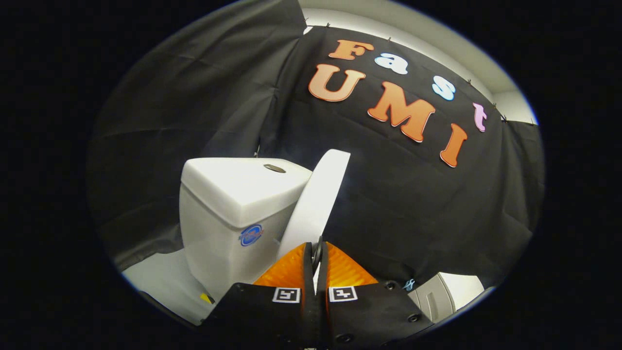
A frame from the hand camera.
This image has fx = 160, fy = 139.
Operator: Determine whether the spot at (252,84) is positioned at a distance of less than 47 cm from the camera. True or false?
Robot: false
Operator: What depth would a depth sensor at the camera report for the spot at (283,87)?
Robot: 106.0 cm
Operator: Find the white tank and give the pixel.
Robot: (228,195)
